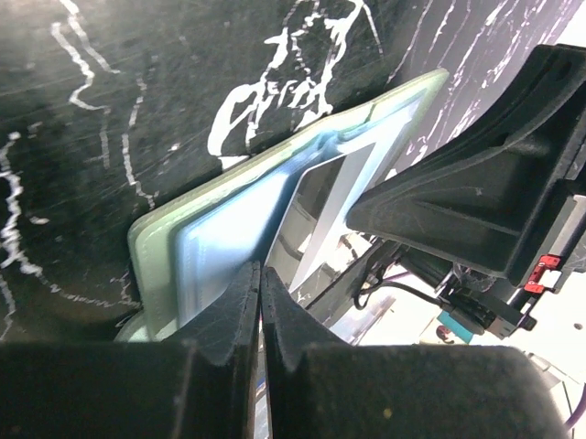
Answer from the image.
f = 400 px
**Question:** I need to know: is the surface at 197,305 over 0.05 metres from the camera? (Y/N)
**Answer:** Y

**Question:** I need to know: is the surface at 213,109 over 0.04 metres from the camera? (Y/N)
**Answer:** Y

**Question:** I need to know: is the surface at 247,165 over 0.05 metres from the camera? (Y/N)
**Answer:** Y

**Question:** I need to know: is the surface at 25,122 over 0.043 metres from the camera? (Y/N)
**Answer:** Y

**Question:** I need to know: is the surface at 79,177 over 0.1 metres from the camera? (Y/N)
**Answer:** N

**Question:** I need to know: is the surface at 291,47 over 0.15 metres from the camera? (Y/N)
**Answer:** N

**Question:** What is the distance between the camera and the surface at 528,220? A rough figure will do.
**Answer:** About 0.18 metres from the camera.

